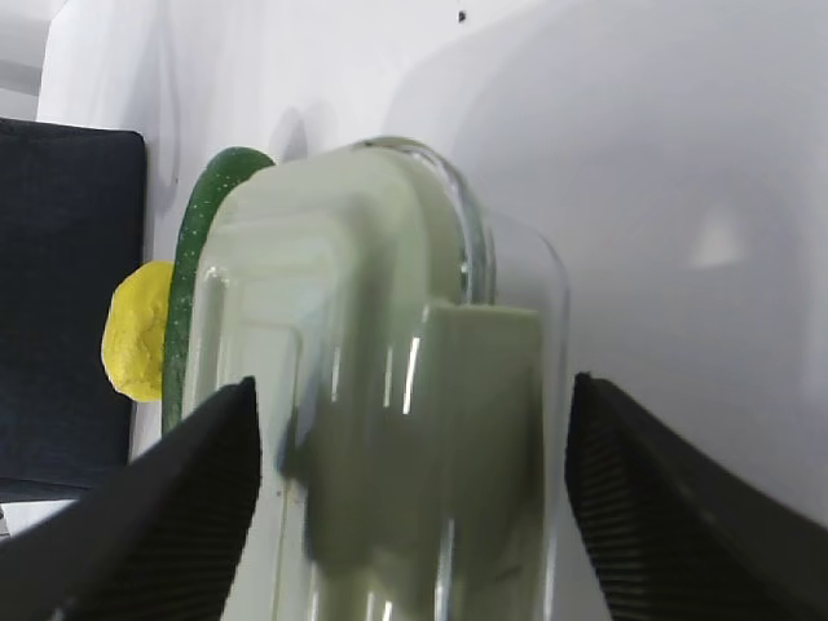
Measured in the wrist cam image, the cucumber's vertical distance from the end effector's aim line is 0.6 inches up.
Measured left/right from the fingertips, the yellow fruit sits 4.8 inches left.
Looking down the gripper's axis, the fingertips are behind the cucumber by 5.6 inches.
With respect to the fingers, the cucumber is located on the left.
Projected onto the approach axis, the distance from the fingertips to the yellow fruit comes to 6.3 inches.
